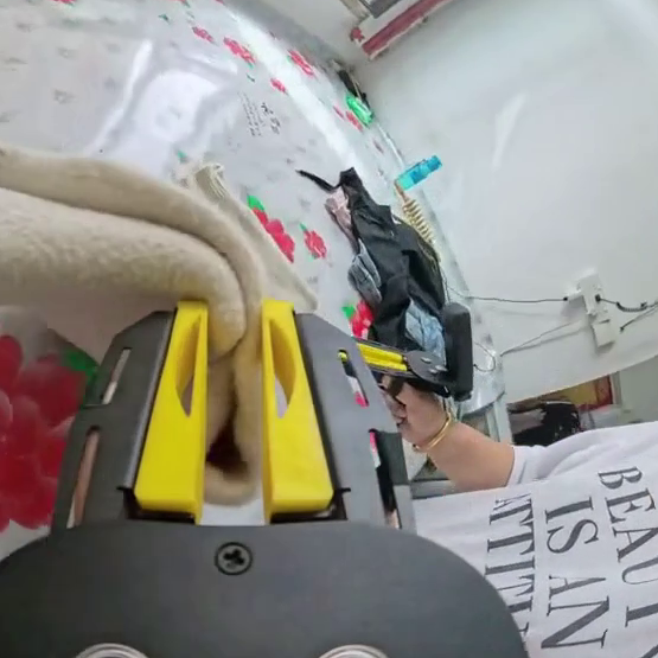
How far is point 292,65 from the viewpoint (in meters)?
1.180

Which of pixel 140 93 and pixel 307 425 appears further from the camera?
pixel 140 93

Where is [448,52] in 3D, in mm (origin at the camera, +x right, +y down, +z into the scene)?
(800, -1514, 1483)

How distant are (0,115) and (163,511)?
55.3 cm

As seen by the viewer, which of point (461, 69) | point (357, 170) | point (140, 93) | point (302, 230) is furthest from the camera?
point (461, 69)

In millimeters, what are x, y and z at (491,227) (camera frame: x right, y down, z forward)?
(843, -484, 1578)

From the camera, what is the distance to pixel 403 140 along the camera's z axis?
69.94 inches

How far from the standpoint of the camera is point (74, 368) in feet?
0.929

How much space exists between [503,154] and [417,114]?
55.7cm

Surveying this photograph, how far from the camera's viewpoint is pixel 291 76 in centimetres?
111.1

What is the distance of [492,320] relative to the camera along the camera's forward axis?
1.642m

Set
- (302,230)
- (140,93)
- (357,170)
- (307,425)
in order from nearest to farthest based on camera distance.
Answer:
(307,425) → (140,93) → (302,230) → (357,170)

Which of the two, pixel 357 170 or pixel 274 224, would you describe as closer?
pixel 274 224

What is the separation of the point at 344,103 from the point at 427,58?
2.176 feet

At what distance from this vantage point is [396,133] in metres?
1.788

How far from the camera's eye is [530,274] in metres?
1.496

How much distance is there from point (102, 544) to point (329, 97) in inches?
68.57

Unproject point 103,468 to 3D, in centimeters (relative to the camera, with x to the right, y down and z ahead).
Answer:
(-4.6, 3.2, 5.7)

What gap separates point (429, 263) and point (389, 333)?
1.274 ft

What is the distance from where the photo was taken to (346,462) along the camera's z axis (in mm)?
74

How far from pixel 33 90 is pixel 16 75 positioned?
0.050m

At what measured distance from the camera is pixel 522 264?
151.2cm

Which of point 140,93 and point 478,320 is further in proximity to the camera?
point 478,320
